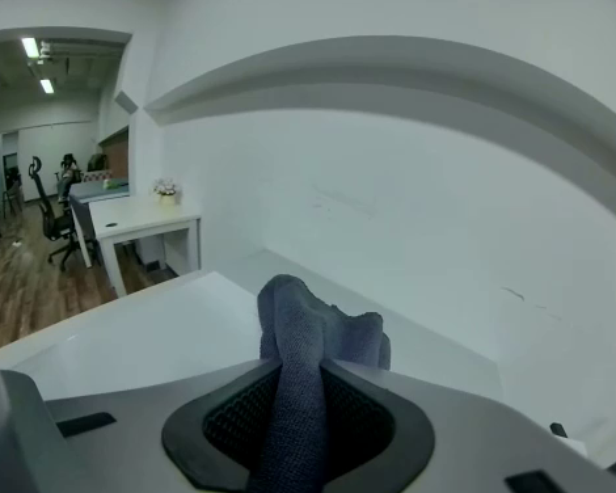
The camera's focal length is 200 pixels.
Tell me the distance from the viewpoint to the dark blue cloth at (304, 331). A rough figure will do. -> I'd say 0.11 m.
what is distance of the spot at pixel (294, 228) to the camera
A rough figure will do. -> Somewhere near 0.77 m.
Hey, which is nearer the camera, the spot at pixel (481, 319) or the spot at pixel (268, 151)? -> The nearer one is the spot at pixel (481, 319).
Which object, the spot at pixel (198, 109) or the spot at pixel (281, 109), has more distance to the camera? -> The spot at pixel (198, 109) sits farther back.
The spot at pixel (195, 216) — depth? A rough figure will do. -> The spot at pixel (195, 216) sits about 1.11 m away.
